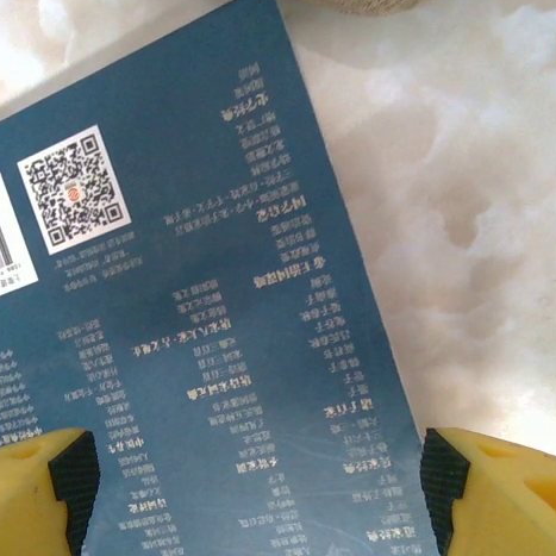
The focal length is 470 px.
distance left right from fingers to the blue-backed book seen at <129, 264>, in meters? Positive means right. -0.032
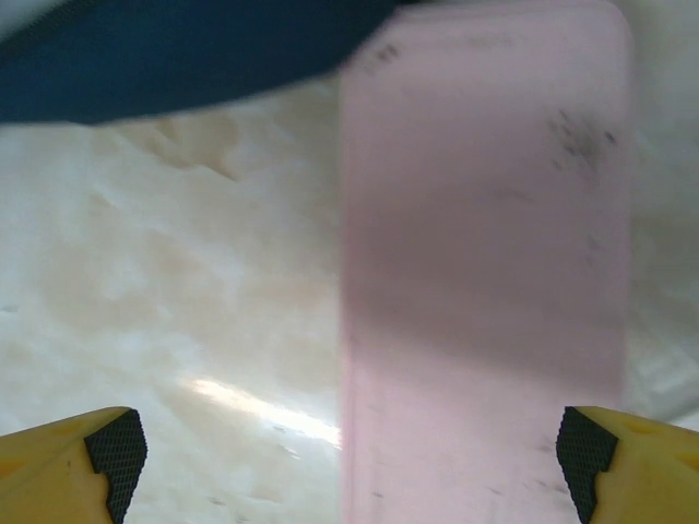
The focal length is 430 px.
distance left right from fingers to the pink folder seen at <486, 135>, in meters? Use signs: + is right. +0.051
